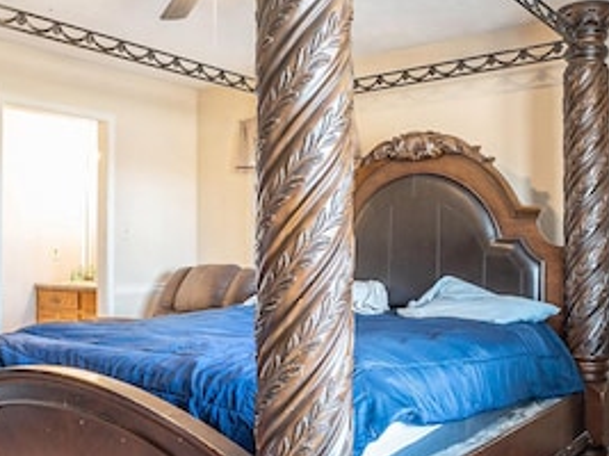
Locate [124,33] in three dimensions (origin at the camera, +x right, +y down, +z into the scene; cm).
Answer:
(-116, -125, 446)

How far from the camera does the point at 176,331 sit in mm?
2997

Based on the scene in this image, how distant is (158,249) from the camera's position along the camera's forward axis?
561 centimetres

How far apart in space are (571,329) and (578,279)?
0.89 ft

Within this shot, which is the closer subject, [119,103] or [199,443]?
[199,443]

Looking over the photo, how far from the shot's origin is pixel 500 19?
13.6 feet

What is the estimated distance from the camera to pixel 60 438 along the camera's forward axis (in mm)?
2389

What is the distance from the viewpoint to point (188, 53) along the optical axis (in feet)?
16.1

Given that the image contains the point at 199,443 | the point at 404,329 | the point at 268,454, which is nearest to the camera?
the point at 268,454

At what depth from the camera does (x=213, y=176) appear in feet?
19.1

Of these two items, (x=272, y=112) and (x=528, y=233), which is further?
(x=528, y=233)

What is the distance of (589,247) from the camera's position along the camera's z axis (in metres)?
3.42

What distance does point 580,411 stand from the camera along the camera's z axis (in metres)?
3.39

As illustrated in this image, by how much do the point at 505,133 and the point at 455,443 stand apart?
2.47 metres

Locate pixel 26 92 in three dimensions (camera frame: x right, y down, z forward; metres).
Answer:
(-1.89, -0.92, 4.70)

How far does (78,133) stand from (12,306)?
1.85 m

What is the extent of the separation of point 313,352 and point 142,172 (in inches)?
165

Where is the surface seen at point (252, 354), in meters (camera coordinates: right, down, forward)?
(-0.18, 0.44, 2.30)

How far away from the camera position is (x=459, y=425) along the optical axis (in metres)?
2.41

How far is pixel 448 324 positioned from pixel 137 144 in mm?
3205

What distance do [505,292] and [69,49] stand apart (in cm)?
338

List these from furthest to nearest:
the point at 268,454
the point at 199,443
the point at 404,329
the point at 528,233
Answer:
the point at 528,233, the point at 404,329, the point at 199,443, the point at 268,454

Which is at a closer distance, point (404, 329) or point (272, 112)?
point (272, 112)
